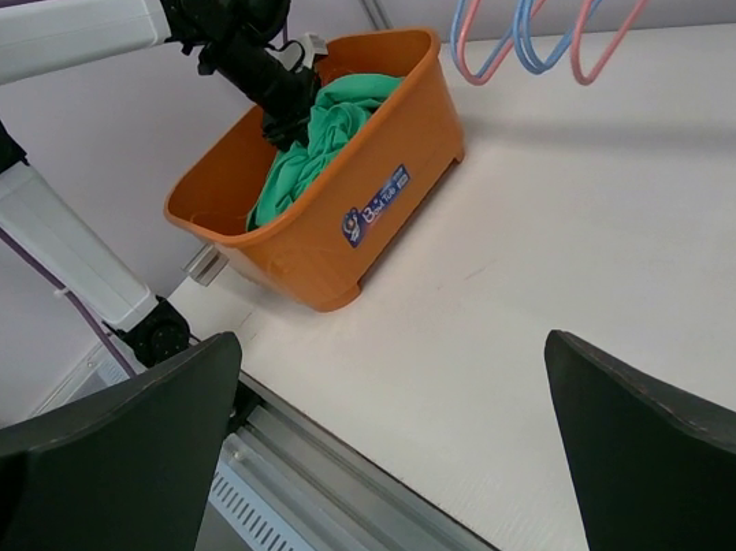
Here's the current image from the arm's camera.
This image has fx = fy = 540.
what is distance of pixel <11, 66> to the camera
Give it in meters. Answer in JSON.
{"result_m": 0.466}
What is the distance between the camera and pixel <601, 447> in meters? Answer in JSON.
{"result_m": 0.110}
Can you tell how far pixel <304, 412> is from the camera in meters? Answer in JSON.
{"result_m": 0.596}
Let me know the depth of pixel <194, 395>. Give it in meters. Answer in JSON.
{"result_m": 0.120}
depth from camera for pixel <448, 131>
Give it in meters. Answer in JSON.
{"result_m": 0.701}
Is pixel <253, 271> further back in the scene than pixel <125, 85>? Answer in JSON.
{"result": false}
So how far is pixel <448, 131> from pixel <125, 85> in meters? Answer in JSON.
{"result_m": 0.497}
